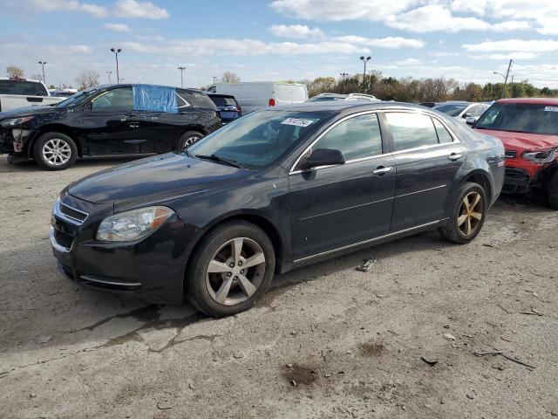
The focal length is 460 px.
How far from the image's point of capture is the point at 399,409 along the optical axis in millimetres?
2490

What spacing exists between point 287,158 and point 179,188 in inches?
36.6

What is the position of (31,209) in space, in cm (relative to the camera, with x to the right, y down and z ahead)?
(-339, -1, 627)

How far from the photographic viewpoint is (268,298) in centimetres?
379

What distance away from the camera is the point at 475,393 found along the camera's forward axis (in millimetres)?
2637

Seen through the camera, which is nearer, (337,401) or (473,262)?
(337,401)

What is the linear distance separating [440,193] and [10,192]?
6.43 meters

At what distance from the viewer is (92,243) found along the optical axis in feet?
10.2

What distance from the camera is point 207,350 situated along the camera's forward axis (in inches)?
119

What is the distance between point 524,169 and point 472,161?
7.30 feet

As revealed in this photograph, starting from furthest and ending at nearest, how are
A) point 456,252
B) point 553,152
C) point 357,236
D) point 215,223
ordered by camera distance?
1. point 553,152
2. point 456,252
3. point 357,236
4. point 215,223

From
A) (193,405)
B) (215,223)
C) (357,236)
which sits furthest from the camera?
(357,236)

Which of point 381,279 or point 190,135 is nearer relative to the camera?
point 381,279

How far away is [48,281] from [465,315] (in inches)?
138

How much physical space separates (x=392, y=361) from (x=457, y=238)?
8.53 feet

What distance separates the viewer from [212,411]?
244 centimetres

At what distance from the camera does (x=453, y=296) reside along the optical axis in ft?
12.8

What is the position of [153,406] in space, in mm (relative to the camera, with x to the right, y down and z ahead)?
(-684, 1067, 2480)

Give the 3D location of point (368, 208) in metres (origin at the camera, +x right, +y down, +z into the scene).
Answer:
(0.81, -0.01, 4.13)

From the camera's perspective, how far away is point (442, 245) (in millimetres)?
5180

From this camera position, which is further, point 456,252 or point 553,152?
point 553,152

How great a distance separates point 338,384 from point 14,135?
8.37 metres

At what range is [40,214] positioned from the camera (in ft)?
19.8
